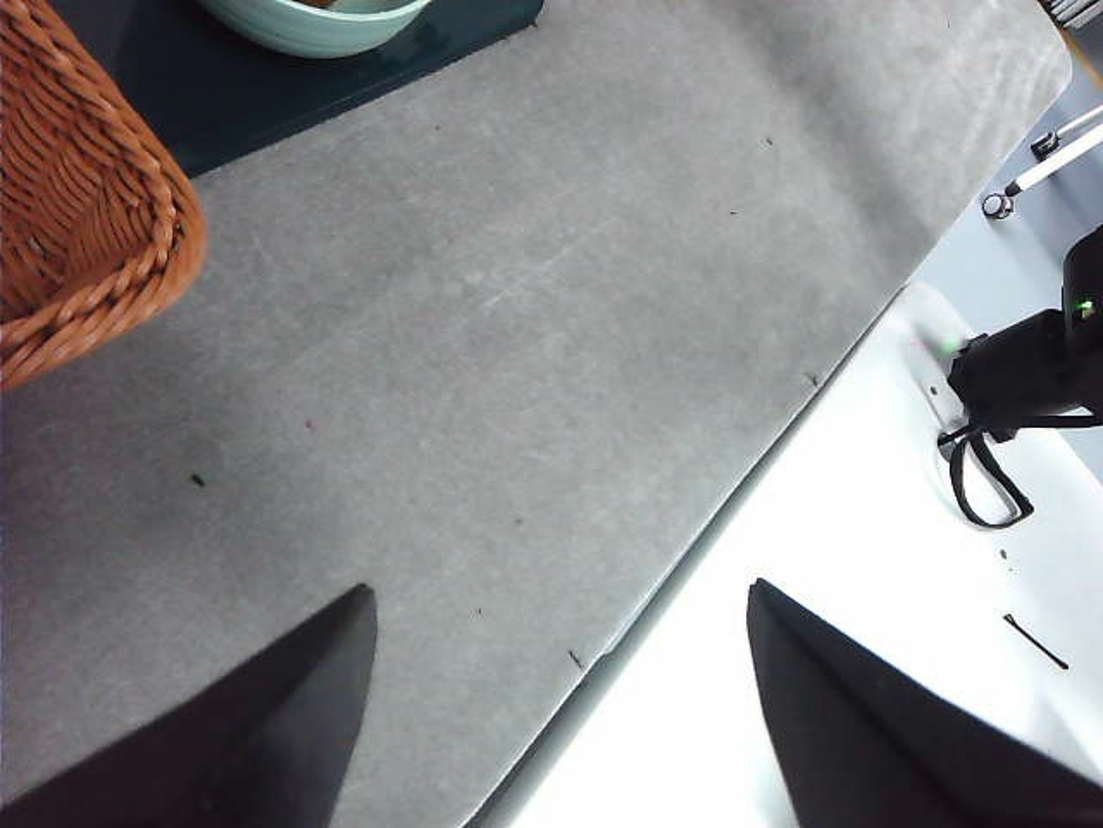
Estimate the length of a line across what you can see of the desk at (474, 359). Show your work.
Physical span ~ 25.5 cm
Edges: (237, 162), (692, 539)
Span in pixels = sqrt((692 - 237)**2 + (539 - 162)**2) = 591 px
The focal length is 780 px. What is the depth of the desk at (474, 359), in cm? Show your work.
Depth = focal length * physical span / span in pixels = 780 * 25.5 / 591 = 33.7 cm
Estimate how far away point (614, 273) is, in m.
0.396
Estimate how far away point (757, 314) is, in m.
0.438
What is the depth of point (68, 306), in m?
0.211
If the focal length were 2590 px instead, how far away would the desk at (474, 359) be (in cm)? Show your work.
Depth = focal length * physical span / span in pixels = 2590 * 25.5 / 591 = 111.8 cm
